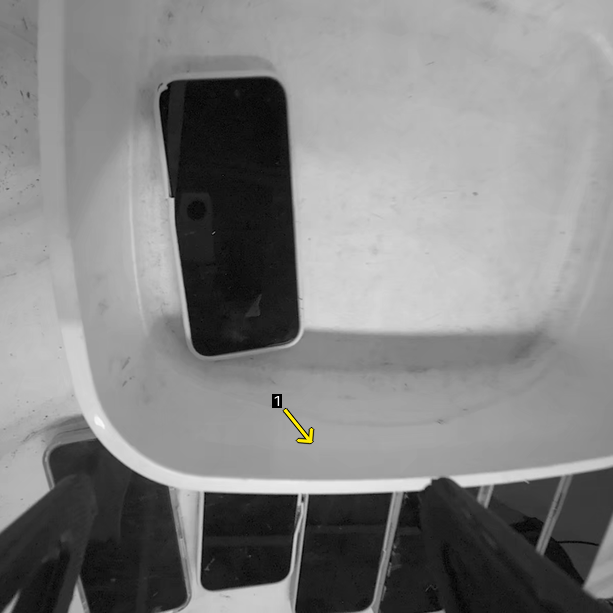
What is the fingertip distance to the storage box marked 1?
103 millimetres
